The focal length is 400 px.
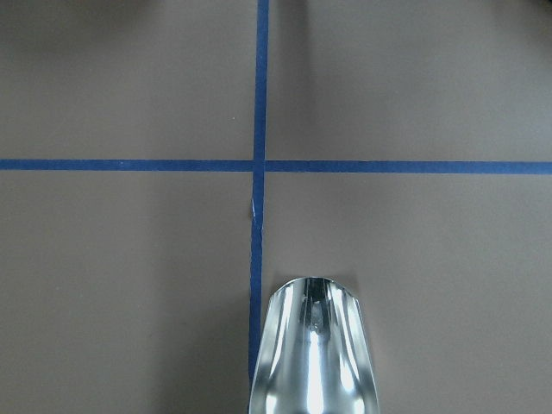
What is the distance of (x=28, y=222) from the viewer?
0.37m

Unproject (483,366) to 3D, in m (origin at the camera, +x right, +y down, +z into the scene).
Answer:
(0.170, 0.132, 0.327)

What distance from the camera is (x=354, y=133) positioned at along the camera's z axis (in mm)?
340

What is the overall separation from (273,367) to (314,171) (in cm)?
16.5

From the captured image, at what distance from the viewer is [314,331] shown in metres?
0.32

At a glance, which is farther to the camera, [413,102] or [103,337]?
[103,337]

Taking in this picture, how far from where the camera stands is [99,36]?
1.191ft

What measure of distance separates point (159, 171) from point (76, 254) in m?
0.11

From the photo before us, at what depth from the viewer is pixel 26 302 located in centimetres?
36.6

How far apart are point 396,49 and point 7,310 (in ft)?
1.38

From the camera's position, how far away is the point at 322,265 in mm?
341

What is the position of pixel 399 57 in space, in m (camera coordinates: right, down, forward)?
(0.104, -0.126, 0.338)

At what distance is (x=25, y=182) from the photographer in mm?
368

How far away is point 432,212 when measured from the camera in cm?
33.3

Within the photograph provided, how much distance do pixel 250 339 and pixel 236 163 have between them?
15.3 centimetres

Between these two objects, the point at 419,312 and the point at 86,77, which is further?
the point at 86,77

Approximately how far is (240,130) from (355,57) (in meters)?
0.12

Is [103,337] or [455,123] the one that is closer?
[455,123]

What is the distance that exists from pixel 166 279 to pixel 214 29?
0.23 meters

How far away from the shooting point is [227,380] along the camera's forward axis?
347mm

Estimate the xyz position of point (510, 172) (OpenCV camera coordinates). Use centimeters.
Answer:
(19.2, -2.8, 32.8)
